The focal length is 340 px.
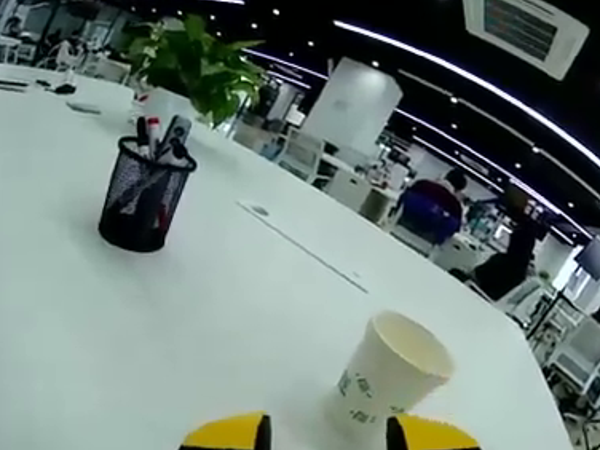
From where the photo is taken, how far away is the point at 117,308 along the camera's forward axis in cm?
23.5

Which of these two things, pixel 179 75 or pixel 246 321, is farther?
pixel 179 75

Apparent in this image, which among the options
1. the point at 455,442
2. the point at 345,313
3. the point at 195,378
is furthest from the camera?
the point at 345,313

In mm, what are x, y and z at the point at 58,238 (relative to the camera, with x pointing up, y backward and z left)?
(-5, -268, 237)

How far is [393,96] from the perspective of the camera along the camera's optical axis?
4744mm

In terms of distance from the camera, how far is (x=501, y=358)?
0.533 m

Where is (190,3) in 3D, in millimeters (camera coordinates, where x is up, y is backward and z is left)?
(4093, -4960, 2014)

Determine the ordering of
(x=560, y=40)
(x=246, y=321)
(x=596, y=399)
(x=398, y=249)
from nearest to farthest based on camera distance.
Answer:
(x=246, y=321)
(x=398, y=249)
(x=560, y=40)
(x=596, y=399)

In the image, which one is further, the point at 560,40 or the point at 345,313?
the point at 560,40

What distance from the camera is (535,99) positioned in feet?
10.299

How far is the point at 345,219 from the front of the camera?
3.138ft

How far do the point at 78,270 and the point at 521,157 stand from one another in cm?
602.5

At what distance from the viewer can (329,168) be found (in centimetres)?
348.9

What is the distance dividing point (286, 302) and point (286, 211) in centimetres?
37.2

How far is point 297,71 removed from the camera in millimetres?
5224

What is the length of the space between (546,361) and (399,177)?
124.51 inches

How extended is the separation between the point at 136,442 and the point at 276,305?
0.228m

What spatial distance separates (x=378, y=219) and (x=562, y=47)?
2.338 meters

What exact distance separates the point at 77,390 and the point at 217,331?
138 millimetres

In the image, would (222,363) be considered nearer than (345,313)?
Yes

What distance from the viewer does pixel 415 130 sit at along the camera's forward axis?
5.051 meters

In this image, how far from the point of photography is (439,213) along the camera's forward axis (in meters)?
2.410

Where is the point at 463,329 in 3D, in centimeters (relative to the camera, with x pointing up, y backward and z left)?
(-19.7, -57.9, -31.9)
